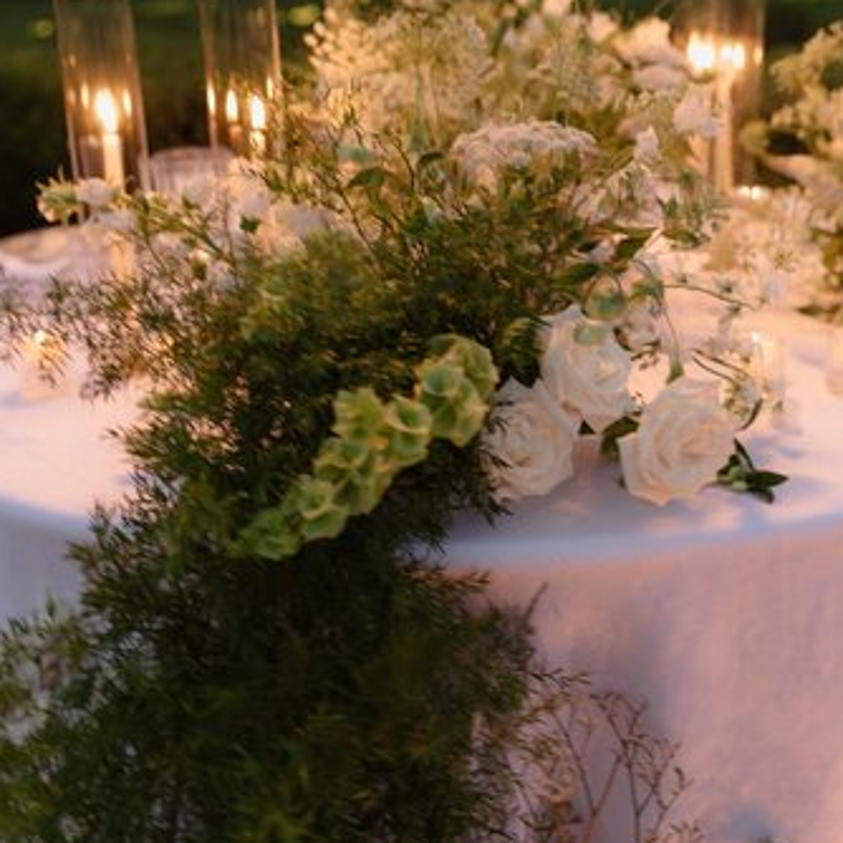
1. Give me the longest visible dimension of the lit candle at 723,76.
Approximately 15.6 cm.
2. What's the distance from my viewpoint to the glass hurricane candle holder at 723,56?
Maybe 216.8 cm.
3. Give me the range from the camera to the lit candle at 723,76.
Depth: 209.0 cm.
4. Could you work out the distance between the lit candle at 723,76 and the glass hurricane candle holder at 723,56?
My estimate is 8.4 cm.
